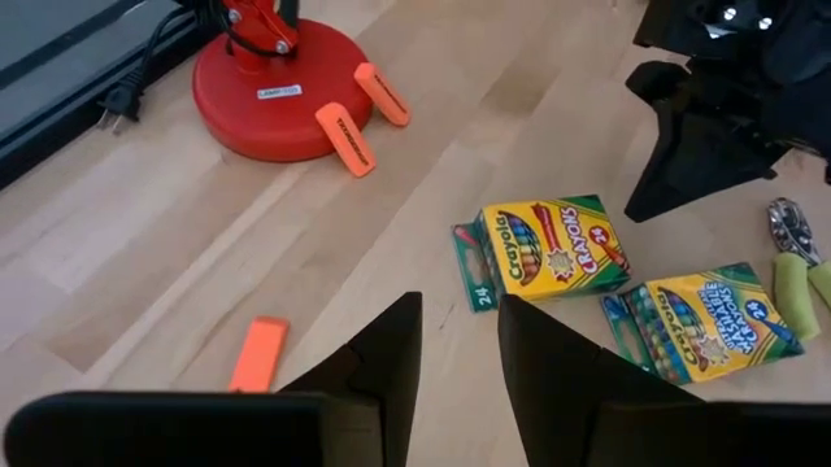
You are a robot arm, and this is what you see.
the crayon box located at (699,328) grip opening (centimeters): 7
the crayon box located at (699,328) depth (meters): 0.29
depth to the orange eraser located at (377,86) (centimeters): 35
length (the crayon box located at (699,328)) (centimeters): 12
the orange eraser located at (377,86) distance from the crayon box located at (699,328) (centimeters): 30
